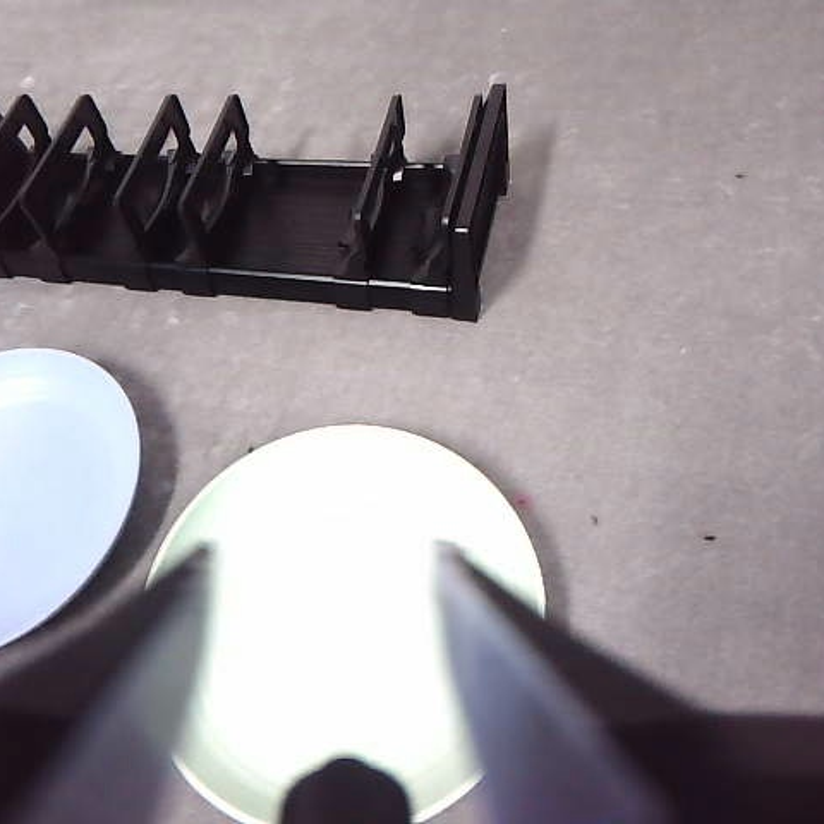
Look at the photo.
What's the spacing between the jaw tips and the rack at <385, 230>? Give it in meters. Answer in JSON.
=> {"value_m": 0.409}
